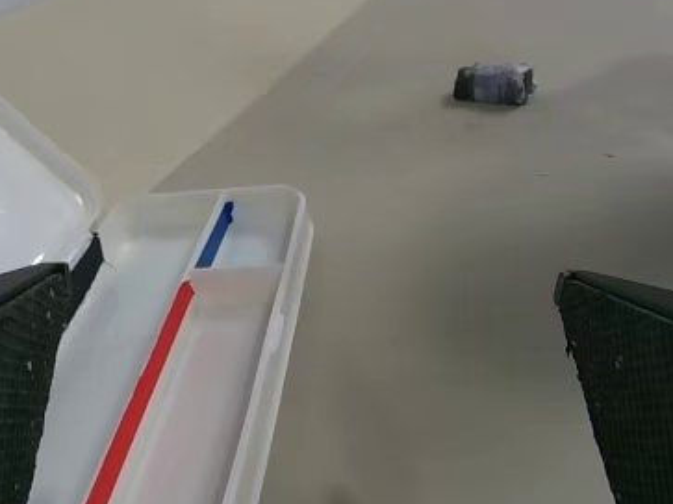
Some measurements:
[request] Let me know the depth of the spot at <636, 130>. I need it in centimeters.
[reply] It's 35.2 cm away.
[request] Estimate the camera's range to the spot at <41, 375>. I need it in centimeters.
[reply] Maybe 8.7 cm.
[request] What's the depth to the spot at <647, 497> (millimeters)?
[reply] 83 mm from the camera.
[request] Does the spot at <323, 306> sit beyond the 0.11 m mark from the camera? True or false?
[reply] True
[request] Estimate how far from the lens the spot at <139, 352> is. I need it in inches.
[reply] Depth: 9.6 in.
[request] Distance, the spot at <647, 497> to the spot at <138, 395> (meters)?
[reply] About 0.160 m.
